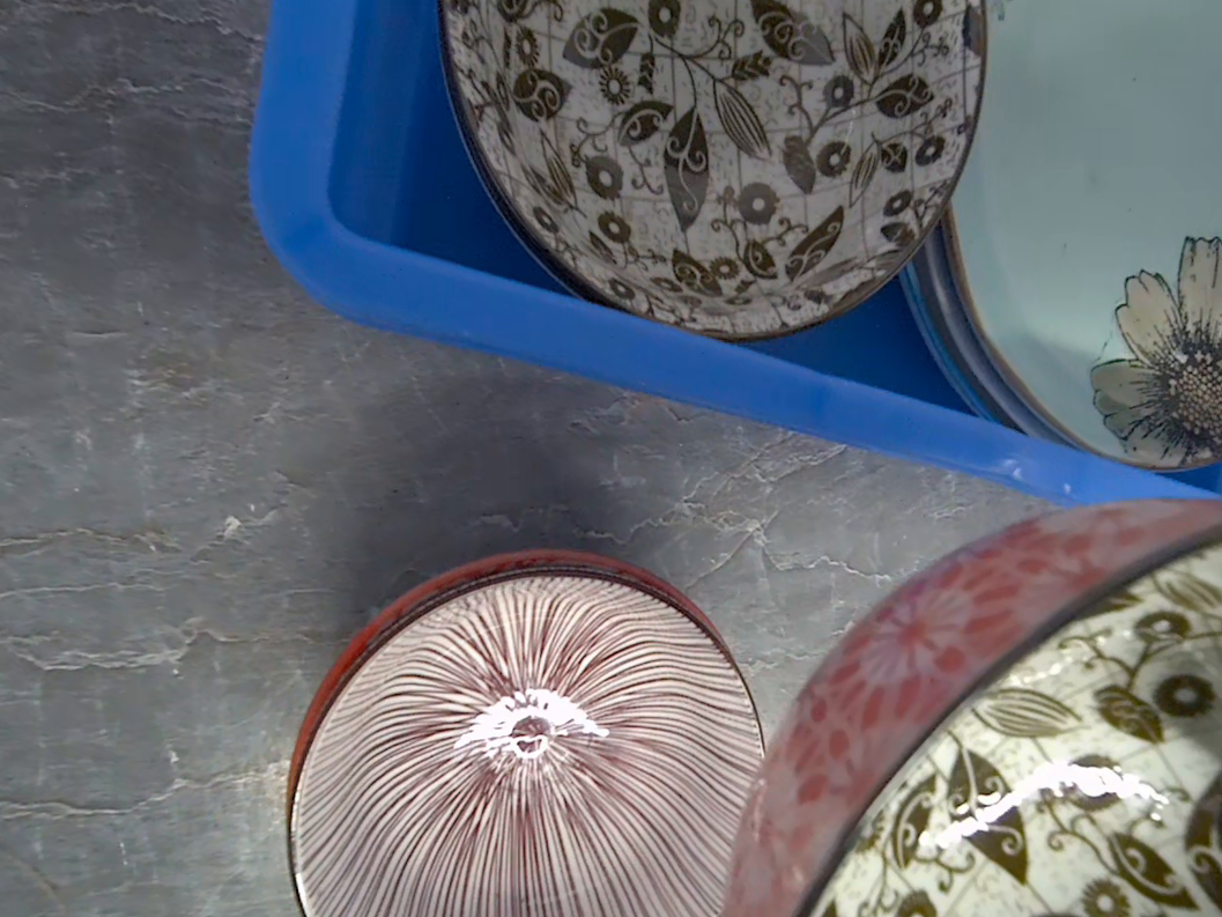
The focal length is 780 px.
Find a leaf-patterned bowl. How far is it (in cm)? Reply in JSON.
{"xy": [710, 35], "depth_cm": 20.5}
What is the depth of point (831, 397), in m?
0.166
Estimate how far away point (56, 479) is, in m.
0.203
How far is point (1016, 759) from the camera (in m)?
0.146
